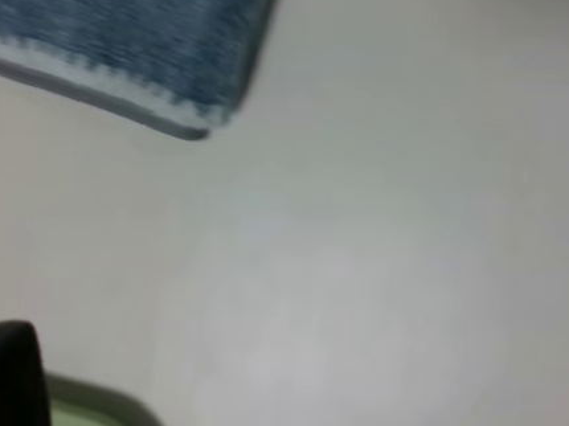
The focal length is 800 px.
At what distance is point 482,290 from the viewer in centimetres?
29.9

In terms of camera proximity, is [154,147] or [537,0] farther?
[154,147]

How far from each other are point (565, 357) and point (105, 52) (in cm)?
21.0

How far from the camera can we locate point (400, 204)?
0.302m

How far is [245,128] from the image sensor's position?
0.315m

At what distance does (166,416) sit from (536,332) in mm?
158

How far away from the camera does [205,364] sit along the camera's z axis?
34.0cm

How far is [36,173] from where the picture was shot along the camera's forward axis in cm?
34.9

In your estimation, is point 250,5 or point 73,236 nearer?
point 250,5

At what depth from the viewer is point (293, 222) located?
0.316 m

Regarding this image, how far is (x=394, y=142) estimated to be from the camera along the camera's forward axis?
11.74 inches

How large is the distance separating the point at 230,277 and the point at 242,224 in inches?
0.89

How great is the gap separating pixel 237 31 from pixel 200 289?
10.7 centimetres

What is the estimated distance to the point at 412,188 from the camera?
0.983 ft

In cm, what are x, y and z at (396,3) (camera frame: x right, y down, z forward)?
(4.1, -7.6, 28.9)

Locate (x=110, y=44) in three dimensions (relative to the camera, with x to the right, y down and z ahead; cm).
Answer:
(-6.8, -6.6, 31.7)

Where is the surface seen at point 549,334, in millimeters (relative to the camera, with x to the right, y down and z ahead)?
(97, 44, 294)

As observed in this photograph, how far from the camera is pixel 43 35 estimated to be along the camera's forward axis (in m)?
0.326

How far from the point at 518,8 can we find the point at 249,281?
0.482 ft

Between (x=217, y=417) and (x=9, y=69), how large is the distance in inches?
6.58
